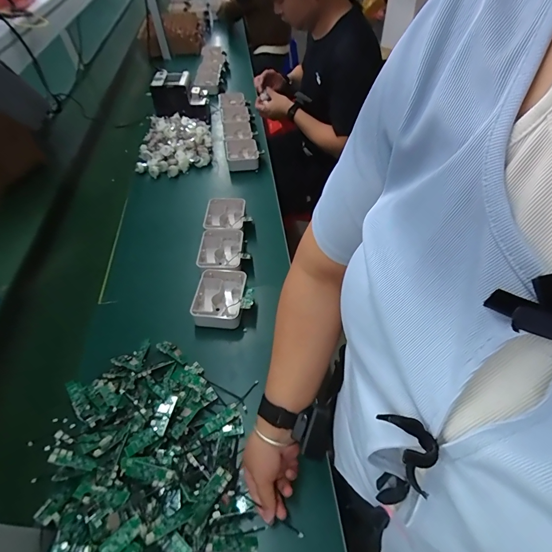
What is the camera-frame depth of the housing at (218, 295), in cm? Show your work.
Edges: (218, 269), (218, 328)
Real size parallel to the image plane ~ 12.8 cm
Size in the image = 328 - 269 = 59 px
Focal length ~ 340 px
Distance = focal length * real size / size in the image = 340 * 12.8 / 59 = 73.8 cm
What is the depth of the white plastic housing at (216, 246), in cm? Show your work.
Edges: (199, 248), (242, 248)
Real size parallel to the image plane ~ 10.5 cm
Size in the image = 242 - 199 = 43 px
Distance = focal length * real size / size in the image = 340 * 10.5 / 43 = 83.0 cm
